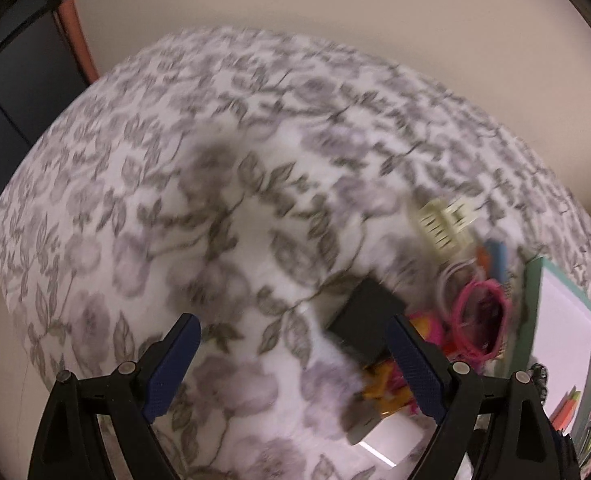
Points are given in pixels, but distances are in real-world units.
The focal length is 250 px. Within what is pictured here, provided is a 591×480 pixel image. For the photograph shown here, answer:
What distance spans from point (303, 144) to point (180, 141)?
0.139m

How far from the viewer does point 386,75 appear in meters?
0.319

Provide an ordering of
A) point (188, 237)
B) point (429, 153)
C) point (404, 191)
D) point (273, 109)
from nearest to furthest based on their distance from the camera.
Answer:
point (188, 237), point (404, 191), point (429, 153), point (273, 109)

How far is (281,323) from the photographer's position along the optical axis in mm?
176

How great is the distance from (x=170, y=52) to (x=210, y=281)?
20.04 inches

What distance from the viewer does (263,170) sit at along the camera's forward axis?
22.9 cm

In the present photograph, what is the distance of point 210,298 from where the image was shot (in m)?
0.181

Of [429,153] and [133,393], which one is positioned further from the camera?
[429,153]

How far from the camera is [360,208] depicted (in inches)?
8.52

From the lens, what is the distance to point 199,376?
6.15 inches

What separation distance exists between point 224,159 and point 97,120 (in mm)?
284

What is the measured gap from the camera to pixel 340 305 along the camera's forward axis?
182 millimetres

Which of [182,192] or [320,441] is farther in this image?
[182,192]

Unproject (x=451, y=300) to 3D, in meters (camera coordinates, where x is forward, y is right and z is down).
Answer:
(0.184, 0.139, 0.053)

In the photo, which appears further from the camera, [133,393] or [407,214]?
[407,214]

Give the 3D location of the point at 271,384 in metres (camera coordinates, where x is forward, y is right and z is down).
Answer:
(0.157, -0.017, 0.104)

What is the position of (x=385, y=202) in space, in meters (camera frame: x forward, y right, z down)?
(0.220, 0.084, -0.035)

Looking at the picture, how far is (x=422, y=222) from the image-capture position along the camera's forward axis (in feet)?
0.667

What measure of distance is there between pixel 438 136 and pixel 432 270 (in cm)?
18.7

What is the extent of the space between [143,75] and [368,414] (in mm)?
585

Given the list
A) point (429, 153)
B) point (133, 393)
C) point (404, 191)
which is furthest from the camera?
point (429, 153)

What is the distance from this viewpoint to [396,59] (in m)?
0.343

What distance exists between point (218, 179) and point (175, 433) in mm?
229
